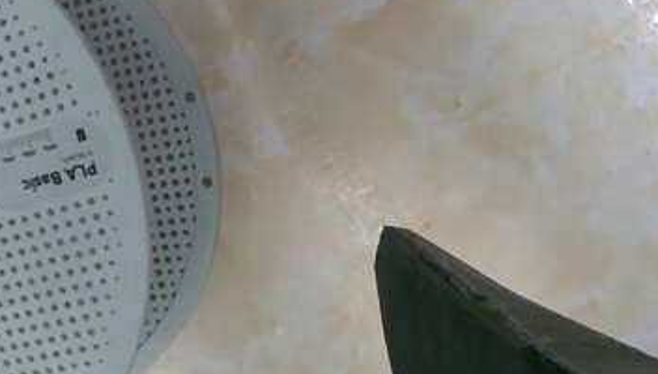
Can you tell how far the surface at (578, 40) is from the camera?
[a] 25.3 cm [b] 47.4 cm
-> a
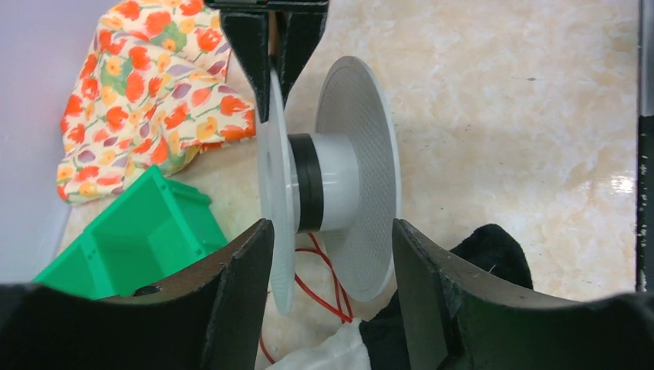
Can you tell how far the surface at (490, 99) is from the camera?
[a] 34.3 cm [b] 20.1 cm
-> a
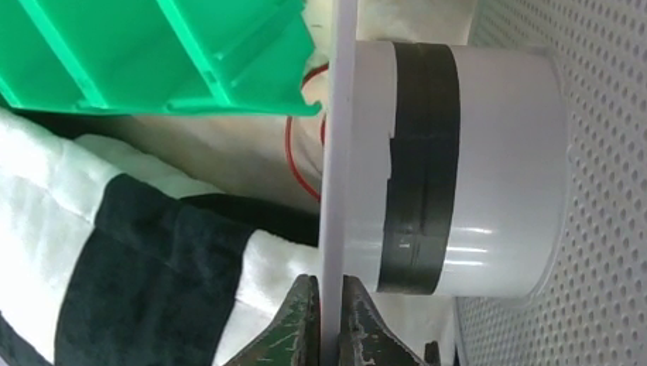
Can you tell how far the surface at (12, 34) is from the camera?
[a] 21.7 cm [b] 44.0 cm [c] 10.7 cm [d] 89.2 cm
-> b
